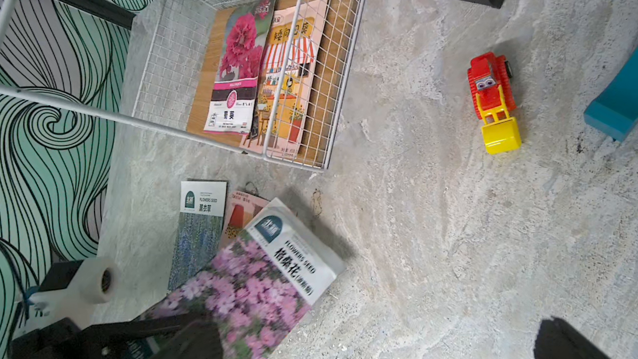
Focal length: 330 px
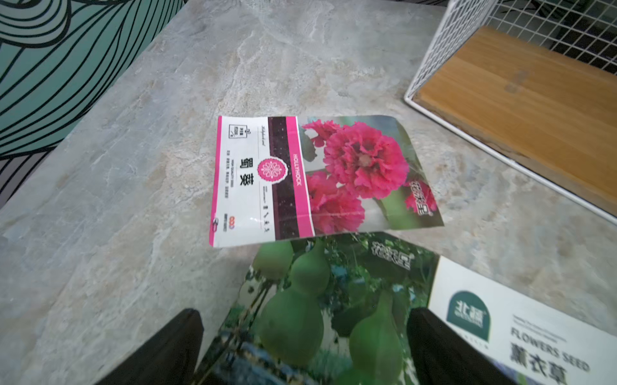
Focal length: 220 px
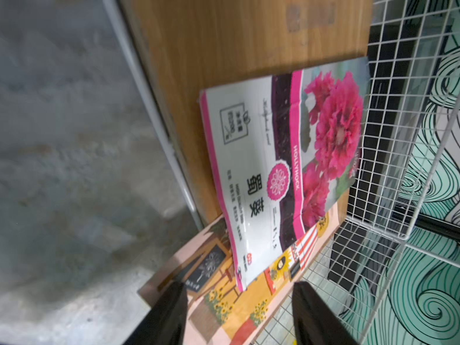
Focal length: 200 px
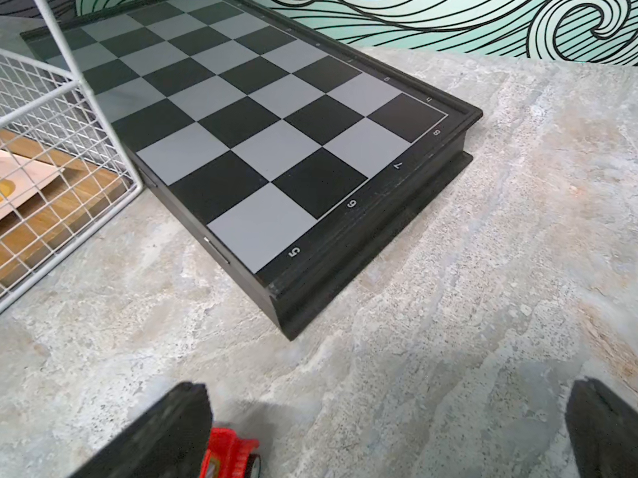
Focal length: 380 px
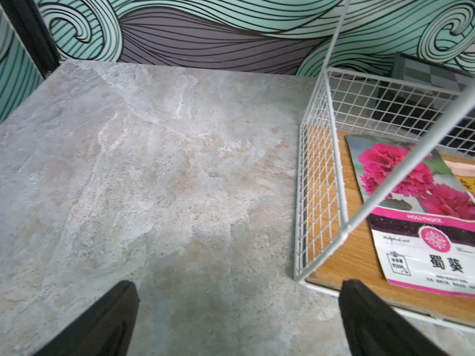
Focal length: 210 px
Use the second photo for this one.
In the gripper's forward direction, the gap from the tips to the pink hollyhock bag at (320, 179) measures 4.0 inches.
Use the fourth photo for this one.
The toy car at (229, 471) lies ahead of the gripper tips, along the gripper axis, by 0.9 inches.
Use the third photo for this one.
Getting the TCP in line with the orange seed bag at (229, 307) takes 0.3 inches left and 1.7 inches down.
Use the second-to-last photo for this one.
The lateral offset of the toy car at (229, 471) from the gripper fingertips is 2.3 inches left.
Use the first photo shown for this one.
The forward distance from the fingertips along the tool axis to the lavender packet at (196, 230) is 12.0 inches.
